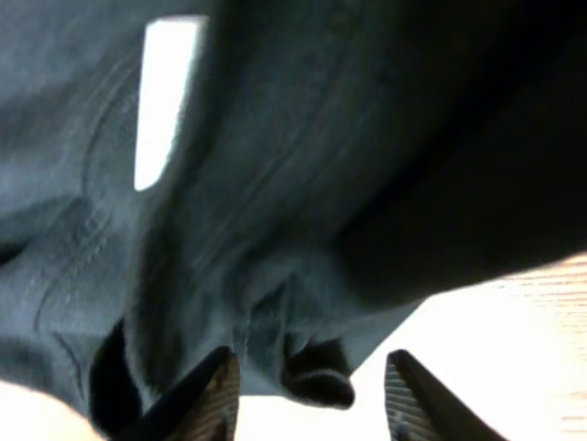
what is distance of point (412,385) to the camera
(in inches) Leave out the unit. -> 2.8
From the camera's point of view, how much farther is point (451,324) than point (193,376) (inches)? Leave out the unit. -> 3.2
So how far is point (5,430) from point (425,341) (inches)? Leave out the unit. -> 12.8
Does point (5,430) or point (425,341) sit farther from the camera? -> point (5,430)
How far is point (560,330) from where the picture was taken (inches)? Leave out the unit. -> 5.8
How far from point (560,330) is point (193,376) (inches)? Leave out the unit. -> 5.4
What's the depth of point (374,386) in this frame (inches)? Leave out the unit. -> 7.4
